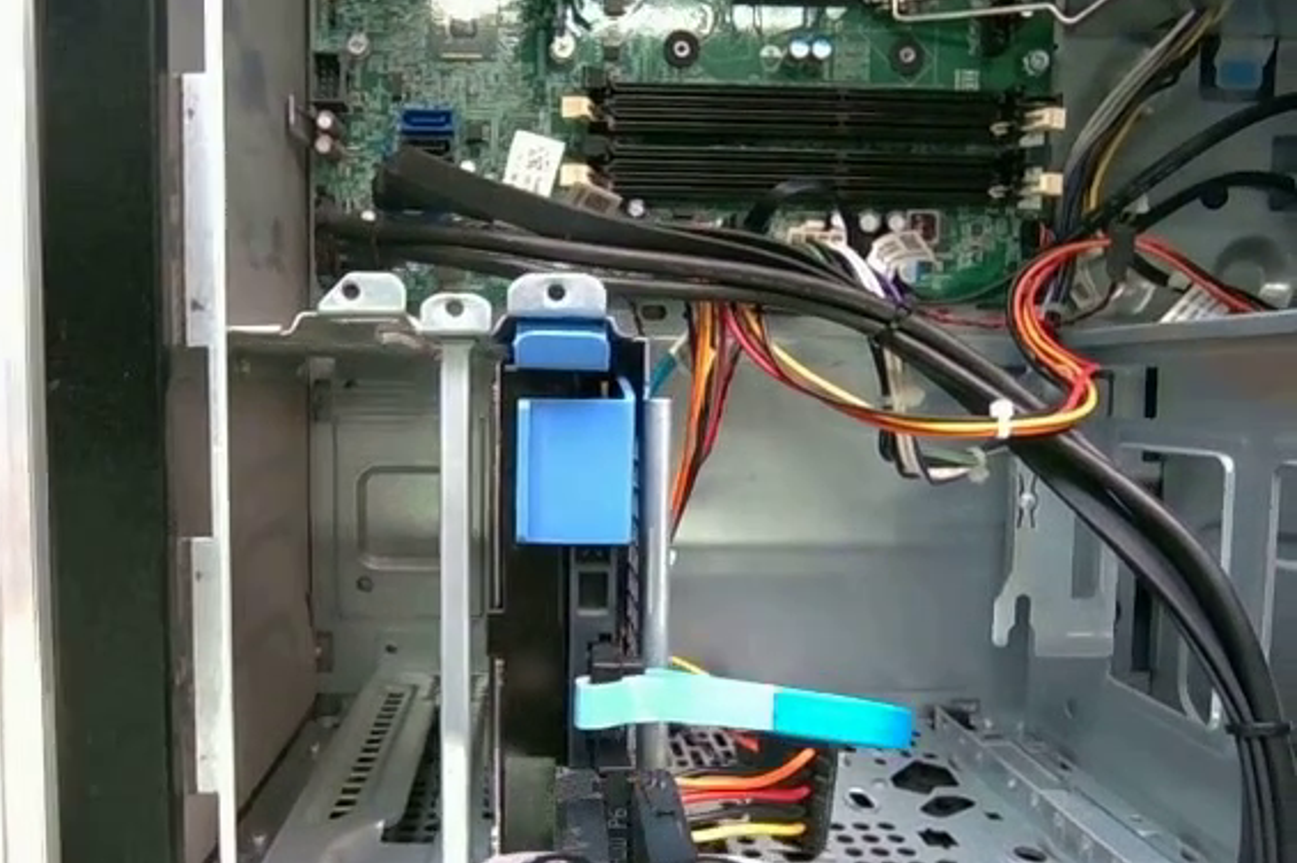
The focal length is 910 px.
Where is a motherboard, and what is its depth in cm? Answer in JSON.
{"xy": [650, 51], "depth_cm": 29.6}
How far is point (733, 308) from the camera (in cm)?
24.6
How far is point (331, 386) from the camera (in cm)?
31.5
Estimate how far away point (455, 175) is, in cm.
23.4
